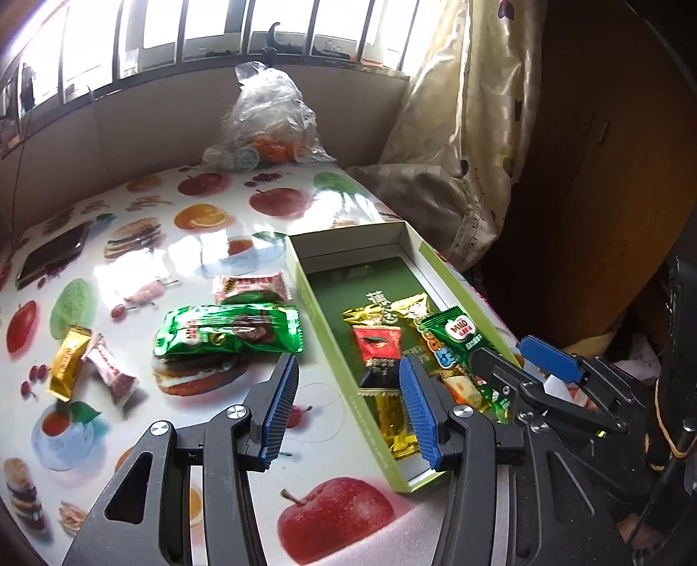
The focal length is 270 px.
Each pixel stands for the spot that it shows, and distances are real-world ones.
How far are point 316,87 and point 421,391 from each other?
0.64 m

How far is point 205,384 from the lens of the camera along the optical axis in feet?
0.60

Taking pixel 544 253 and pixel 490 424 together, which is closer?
pixel 490 424

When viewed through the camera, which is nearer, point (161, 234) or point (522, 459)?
point (522, 459)

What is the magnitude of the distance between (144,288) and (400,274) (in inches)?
11.29

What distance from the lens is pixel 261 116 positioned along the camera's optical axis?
1.169ft

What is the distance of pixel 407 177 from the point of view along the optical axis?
1.930 ft

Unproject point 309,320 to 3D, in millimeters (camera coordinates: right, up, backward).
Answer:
(-33, -25, -240)

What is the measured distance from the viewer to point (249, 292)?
23.2cm

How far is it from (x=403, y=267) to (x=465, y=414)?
243mm

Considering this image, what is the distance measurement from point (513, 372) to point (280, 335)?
173 millimetres

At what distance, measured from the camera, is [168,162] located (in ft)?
1.36

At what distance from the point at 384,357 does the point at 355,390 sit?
3.0cm

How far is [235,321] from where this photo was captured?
0.21 m

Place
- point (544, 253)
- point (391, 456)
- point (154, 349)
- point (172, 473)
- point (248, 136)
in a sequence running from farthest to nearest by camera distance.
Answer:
point (544, 253) > point (248, 136) > point (154, 349) > point (391, 456) > point (172, 473)

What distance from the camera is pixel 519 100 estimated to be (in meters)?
0.41

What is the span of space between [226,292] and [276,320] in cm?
5.5

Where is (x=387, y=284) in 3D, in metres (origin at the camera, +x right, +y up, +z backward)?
(0.043, 0.008, -0.283)

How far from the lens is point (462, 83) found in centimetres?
43.2

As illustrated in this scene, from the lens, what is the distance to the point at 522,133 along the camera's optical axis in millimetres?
449

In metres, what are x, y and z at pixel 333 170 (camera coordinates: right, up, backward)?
(-0.025, 0.224, -0.460)

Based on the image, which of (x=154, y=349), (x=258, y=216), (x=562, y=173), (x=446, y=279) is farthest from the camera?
(x=562, y=173)

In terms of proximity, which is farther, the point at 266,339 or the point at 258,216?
the point at 258,216
